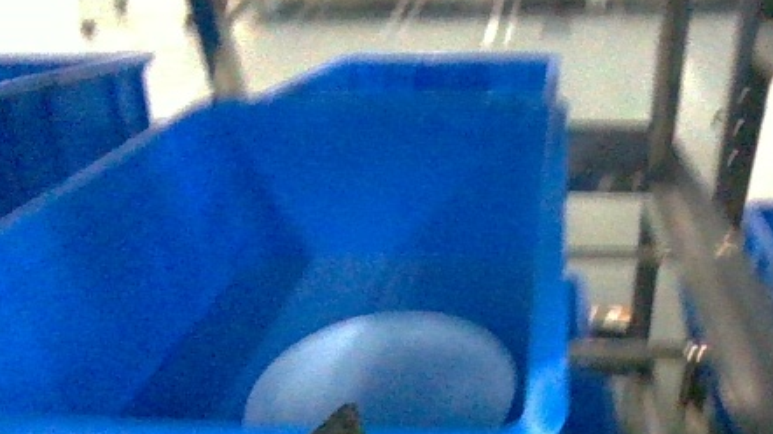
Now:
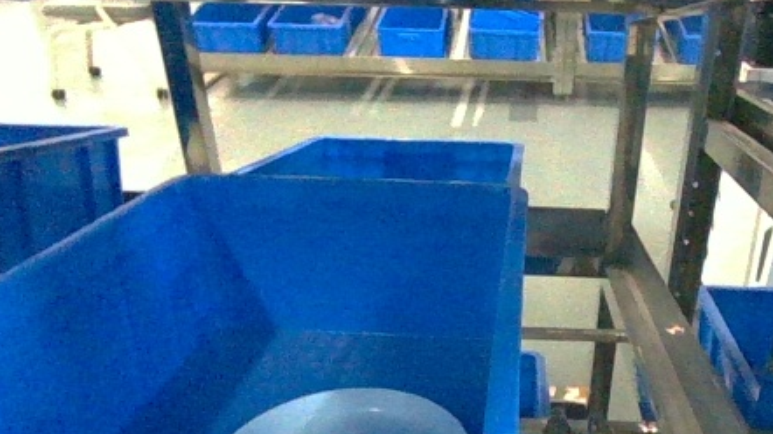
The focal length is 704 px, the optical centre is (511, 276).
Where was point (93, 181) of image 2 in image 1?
[122, 111]
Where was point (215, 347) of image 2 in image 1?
[252, 275]
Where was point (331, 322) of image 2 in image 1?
[367, 247]
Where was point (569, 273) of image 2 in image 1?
[609, 189]
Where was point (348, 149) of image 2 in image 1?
[377, 69]
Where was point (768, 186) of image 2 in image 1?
out of view
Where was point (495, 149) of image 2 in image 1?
[530, 62]
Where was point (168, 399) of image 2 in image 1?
[208, 328]
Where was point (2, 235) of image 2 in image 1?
[36, 168]
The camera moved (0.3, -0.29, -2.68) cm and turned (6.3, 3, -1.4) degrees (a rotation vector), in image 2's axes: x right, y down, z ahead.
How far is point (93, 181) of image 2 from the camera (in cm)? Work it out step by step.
In image 1: (122, 111)
Lens distortion: small
Without the rotation = (122, 111) rotated by (-6.3, -3, 1.4) degrees = (84, 177)
Parallax in x = 84 - 93 = -9 px, too small to triangulate
Estimated depth ≈ 104.7 cm
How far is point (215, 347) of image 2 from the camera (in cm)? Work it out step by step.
In image 1: (252, 275)
Lens distortion: small
Without the rotation = (252, 275) rotated by (-6.3, -3, 1.4) degrees = (207, 347)
Parallax in x = 207 - 215 = -8 px, too small to triangulate
Estimated depth ≈ 67.9 cm
